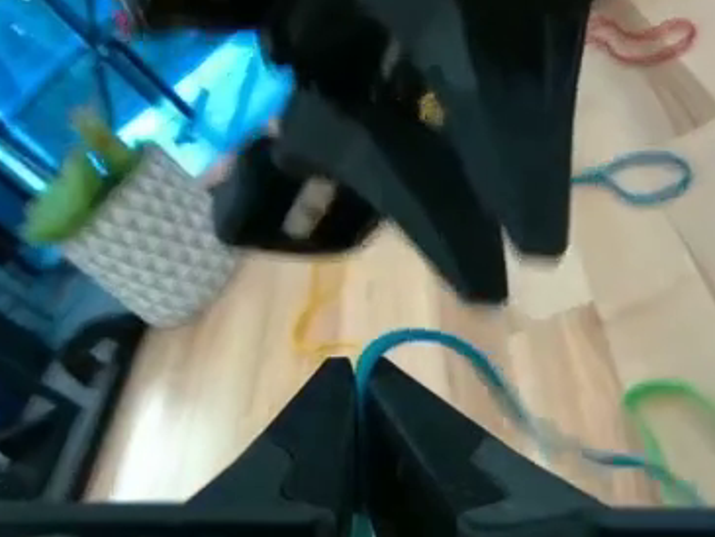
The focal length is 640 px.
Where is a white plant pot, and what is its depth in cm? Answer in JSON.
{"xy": [149, 251], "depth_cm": 54.3}
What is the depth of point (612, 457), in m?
0.241
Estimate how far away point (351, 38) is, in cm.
17.9
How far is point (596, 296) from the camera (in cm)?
29.4
